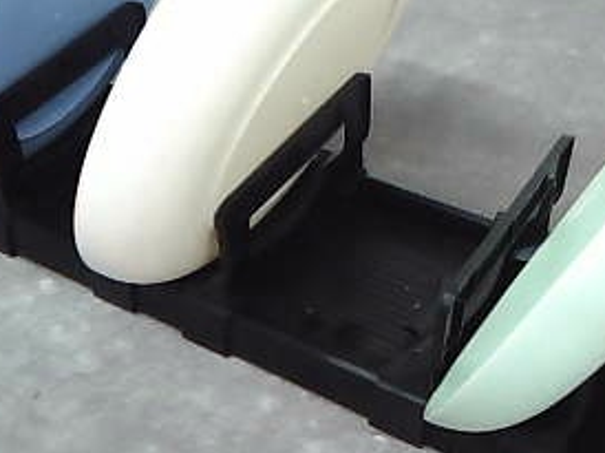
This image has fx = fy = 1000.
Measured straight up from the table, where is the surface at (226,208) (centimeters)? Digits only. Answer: 7.7
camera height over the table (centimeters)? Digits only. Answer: 31.0
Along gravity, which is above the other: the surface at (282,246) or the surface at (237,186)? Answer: surface at (237,186)
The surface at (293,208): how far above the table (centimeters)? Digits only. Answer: 2.7
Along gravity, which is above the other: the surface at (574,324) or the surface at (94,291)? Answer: surface at (574,324)
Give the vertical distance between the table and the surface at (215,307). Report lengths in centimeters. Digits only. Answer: 2.5
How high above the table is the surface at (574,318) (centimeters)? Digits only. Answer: 12.5
